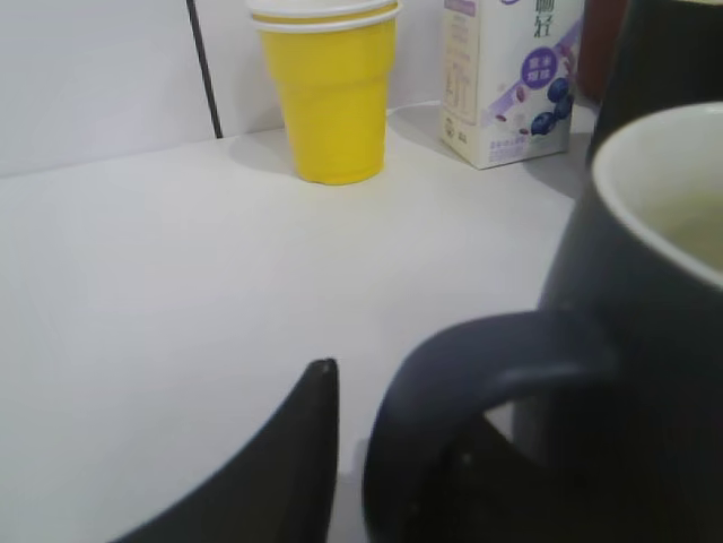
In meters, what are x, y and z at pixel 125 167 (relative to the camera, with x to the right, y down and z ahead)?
(-0.135, -0.048, 0.321)

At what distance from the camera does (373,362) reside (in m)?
0.18

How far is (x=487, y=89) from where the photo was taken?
0.27 m

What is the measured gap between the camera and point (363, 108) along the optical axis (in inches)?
10.51

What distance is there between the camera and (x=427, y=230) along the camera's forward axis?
0.796 ft

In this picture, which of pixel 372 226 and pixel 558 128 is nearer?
pixel 372 226

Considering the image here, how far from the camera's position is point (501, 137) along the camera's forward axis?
284mm

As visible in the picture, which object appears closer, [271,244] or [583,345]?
[583,345]

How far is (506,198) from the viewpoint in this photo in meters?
0.26

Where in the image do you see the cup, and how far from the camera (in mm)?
[644, 338], 74 mm

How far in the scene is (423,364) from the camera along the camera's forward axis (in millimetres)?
83

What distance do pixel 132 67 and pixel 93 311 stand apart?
0.17m

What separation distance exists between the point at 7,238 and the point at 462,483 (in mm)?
260

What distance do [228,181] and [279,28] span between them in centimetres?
9.0

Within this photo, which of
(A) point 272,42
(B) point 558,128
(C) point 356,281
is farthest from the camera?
(B) point 558,128

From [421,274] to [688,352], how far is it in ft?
0.48

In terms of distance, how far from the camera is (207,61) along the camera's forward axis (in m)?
0.33

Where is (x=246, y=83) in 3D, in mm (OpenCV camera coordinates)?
(-71, -104, 343)
